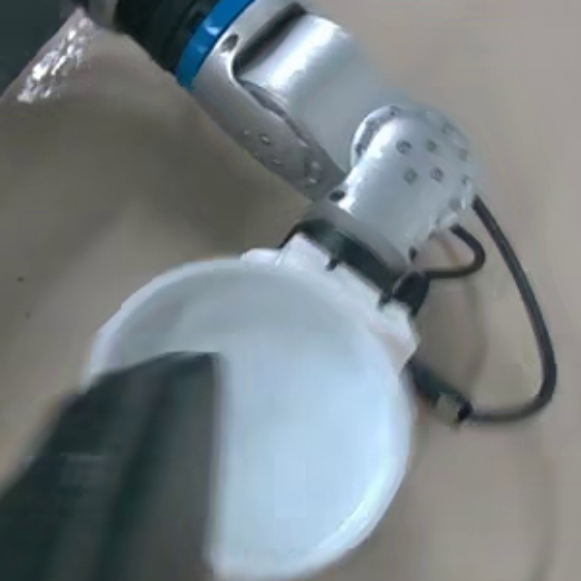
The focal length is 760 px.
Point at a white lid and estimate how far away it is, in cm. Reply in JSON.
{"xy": [318, 418], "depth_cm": 17.1}
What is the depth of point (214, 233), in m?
0.348
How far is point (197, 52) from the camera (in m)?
0.296
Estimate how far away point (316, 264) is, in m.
0.269
